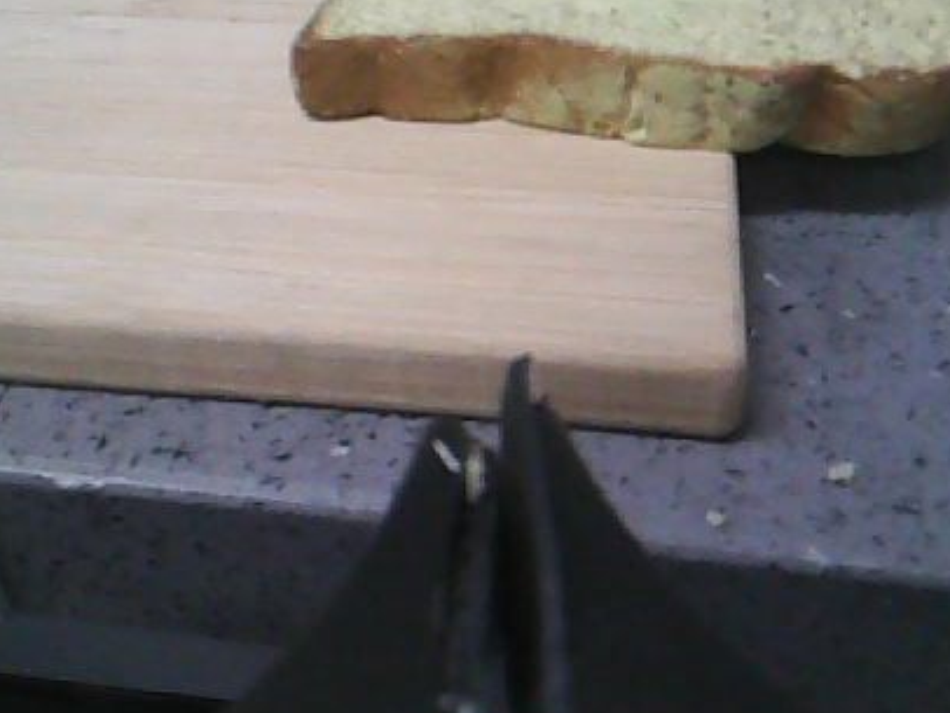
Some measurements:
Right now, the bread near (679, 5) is 15.3cm from the gripper tips.
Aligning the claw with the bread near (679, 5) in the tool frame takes 4.0cm to the right and 2.1cm up.
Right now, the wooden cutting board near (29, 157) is 15.6cm from the gripper tips.
